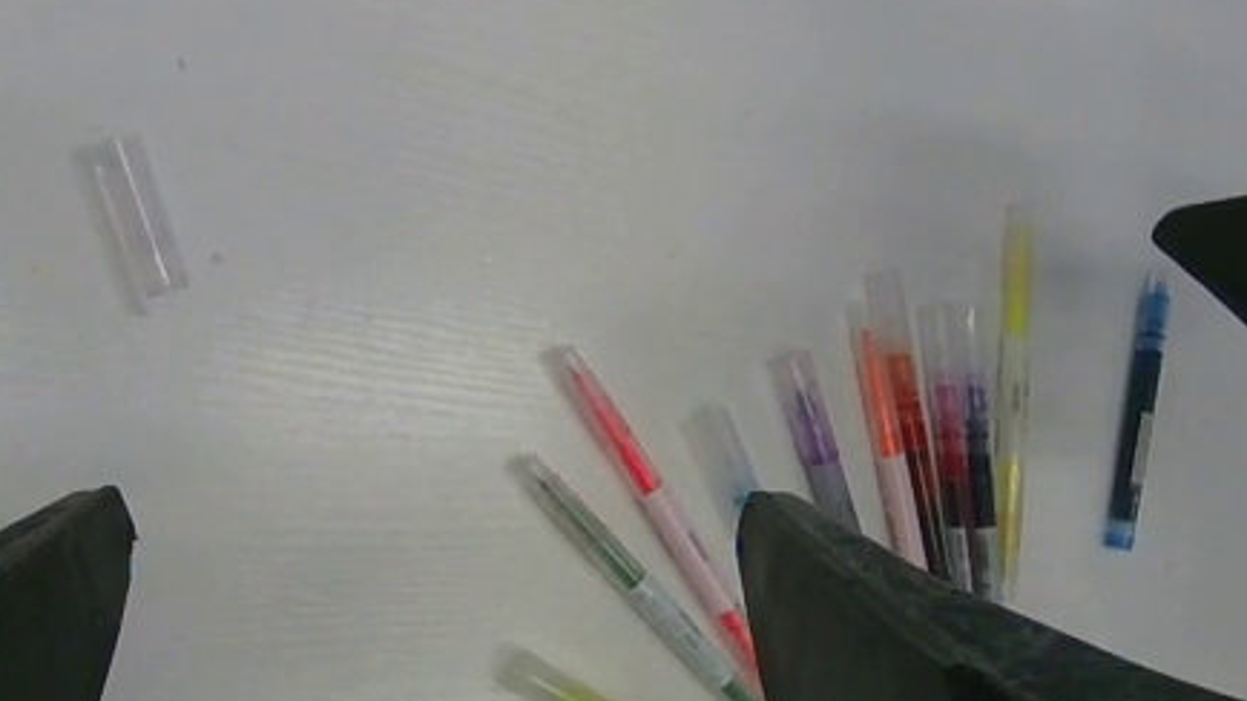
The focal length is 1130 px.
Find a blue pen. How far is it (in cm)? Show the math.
Pixel: (1153, 303)
Edge pixels: (1117, 549), (1158, 277)
Size in pixels = √((1158 − 1117)² + (549 − 277)²) = 275 px
Real size ≈ 11.8 cm
Distance from the camera = focal length × real size ÷ size in pixels = 1130 × 11.8 ÷ 275 = 48.5 cm
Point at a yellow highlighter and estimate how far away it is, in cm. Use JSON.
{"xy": [530, 676], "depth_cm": 33.2}
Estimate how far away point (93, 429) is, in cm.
28.0
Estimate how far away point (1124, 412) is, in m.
0.463
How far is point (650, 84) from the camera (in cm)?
36.1
